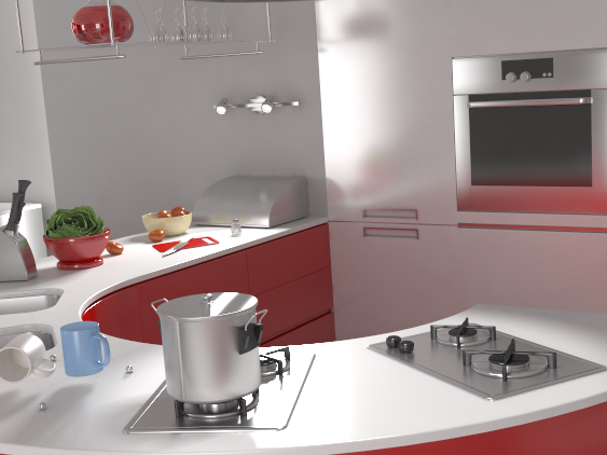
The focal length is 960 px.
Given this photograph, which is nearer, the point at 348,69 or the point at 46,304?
the point at 46,304

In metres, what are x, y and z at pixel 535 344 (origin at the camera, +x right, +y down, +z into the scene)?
(0.50, 0.25, 2.06)

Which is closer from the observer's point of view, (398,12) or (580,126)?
(580,126)

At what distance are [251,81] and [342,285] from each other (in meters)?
0.97

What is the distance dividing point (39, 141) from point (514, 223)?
2.82 meters

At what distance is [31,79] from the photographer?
5223 millimetres

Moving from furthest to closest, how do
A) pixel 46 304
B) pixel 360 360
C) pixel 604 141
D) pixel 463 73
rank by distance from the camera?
pixel 463 73
pixel 604 141
pixel 46 304
pixel 360 360

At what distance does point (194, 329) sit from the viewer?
5.60 ft

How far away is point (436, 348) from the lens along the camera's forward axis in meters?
2.08

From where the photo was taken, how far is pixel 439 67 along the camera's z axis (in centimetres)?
370

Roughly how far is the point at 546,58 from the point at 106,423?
232cm

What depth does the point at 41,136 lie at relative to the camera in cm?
526

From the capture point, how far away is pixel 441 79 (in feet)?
12.2

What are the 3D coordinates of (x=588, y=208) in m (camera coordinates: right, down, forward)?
(1.04, -0.07, 3.48)

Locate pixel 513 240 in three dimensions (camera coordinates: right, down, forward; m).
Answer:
(0.81, 0.05, 3.66)

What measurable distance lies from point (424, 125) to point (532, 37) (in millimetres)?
546

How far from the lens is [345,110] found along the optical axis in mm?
3963

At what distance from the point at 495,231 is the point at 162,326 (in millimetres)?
2186

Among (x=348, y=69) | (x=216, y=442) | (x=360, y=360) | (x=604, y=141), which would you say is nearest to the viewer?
(x=216, y=442)

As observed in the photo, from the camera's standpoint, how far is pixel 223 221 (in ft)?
13.2

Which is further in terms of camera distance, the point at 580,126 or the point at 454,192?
the point at 454,192

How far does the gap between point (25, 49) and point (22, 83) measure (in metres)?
0.19

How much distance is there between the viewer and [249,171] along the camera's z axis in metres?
4.28
